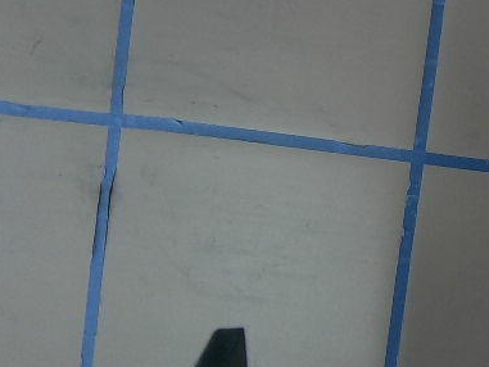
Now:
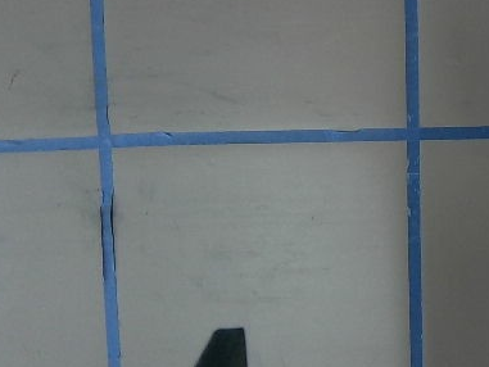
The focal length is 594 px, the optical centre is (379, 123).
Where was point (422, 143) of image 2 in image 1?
[426, 167]
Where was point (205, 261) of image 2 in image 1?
[196, 252]
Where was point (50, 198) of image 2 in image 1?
[52, 167]
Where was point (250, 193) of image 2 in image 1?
[251, 191]
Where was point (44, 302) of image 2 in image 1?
[29, 269]
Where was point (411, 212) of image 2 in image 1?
[405, 233]
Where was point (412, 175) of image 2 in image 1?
[411, 197]
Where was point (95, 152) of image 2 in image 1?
[104, 128]
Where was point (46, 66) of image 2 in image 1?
[71, 37]
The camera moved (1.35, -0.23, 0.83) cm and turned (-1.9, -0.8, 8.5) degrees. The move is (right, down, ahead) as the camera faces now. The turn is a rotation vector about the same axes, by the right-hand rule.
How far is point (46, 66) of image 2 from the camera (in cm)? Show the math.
Match in image 1: (71, 37)
Lens distortion: small
With the camera's turn undone = (71, 37) rotated by (1.9, 0.8, -8.5) degrees = (69, 63)
Disparity in x = 69 − 46 = 23 px
Pixels from centre = 69 − 379 = -310 px
Depth = (focal length × move right − pixels from centre × move ahead) ÷ disparity = (594 × 1.35 − (-310) × 0.83) ÷ 23 = (801.9 − (-257.3)) ÷ 23 = 1059.2 ÷ 23 = 46.1 cm
